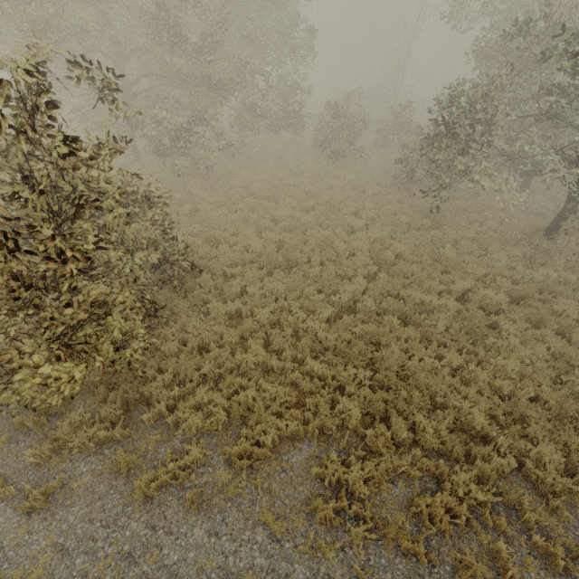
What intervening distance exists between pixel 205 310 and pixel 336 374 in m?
3.80

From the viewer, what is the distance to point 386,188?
1692 cm

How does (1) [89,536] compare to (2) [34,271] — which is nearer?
(2) [34,271]

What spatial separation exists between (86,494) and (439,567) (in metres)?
5.81

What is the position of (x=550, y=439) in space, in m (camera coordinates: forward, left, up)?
(6.04, -5.44, -3.12)

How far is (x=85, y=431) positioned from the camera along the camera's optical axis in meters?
5.62

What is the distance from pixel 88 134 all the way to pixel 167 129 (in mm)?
9423

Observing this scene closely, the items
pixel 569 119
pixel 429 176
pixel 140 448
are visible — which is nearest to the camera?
pixel 140 448

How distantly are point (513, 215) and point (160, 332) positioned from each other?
16.8 metres

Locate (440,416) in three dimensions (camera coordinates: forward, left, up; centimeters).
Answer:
(638, -332, -280)

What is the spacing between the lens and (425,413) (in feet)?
20.1

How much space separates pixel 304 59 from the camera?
1800 cm

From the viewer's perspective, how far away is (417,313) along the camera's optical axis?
8.61m

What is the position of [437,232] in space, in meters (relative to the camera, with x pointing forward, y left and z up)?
(12.62, -6.45, 2.50)

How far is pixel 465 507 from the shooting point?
4.80 meters

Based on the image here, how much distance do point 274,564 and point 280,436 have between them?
6.12 ft

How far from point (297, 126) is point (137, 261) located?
18.6m

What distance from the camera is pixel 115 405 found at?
19.5 ft

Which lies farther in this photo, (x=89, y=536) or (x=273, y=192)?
(x=273, y=192)

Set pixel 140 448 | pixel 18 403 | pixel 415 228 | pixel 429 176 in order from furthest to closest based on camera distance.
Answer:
1. pixel 429 176
2. pixel 415 228
3. pixel 140 448
4. pixel 18 403

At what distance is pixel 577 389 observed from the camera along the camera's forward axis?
684 cm

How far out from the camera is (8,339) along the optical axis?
4094mm

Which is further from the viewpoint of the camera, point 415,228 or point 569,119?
point 415,228
